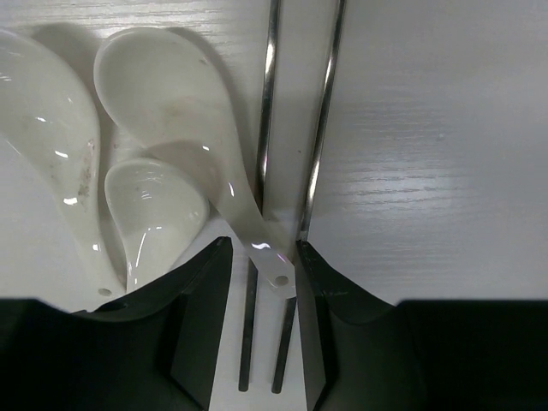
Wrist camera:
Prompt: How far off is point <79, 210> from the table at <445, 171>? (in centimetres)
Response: 16.8 cm

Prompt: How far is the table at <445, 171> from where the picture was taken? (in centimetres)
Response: 15.5 cm

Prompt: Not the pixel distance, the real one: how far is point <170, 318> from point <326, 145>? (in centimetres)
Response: 10.2 cm

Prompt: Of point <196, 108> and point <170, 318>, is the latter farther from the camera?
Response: No

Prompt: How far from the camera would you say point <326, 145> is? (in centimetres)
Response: 14.6 cm

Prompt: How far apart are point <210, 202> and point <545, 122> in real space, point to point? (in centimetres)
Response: 15.3 cm

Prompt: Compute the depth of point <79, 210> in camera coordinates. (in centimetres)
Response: 15.0 cm

